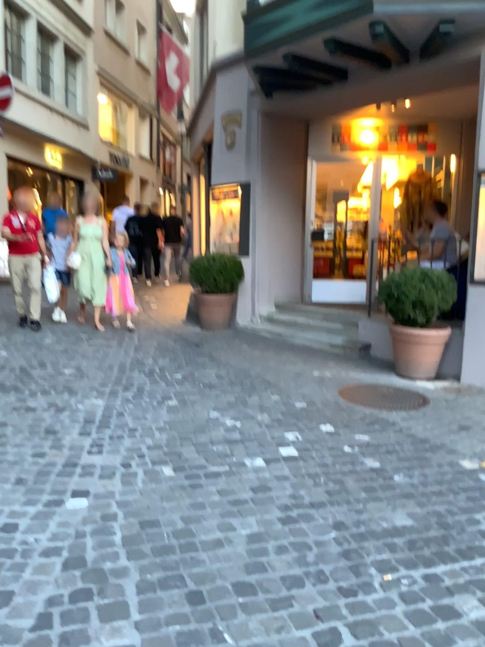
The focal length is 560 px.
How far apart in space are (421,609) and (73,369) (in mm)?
3392

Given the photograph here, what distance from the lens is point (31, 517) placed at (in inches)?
96.7

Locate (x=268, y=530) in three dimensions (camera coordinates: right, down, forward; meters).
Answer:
(0.11, 0.90, 2.44)

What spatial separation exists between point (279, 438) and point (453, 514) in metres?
1.18

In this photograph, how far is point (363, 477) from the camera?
3012 millimetres

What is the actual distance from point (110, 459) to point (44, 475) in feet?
1.22

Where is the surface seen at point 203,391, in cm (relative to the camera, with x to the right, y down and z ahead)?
(-31, 53, 441)

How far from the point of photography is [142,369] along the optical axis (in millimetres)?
4773

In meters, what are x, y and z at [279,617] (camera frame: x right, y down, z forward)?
(0.12, 0.96, 1.84)

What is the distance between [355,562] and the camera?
87.9 inches

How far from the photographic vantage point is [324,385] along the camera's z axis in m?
4.64

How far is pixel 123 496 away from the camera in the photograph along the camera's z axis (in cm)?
269

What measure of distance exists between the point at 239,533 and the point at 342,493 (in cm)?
67

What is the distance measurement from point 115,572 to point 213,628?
0.49 m

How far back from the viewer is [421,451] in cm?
341

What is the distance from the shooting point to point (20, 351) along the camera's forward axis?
491 centimetres

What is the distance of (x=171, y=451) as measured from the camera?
10.8 ft

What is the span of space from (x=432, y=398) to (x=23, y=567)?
3.38 meters
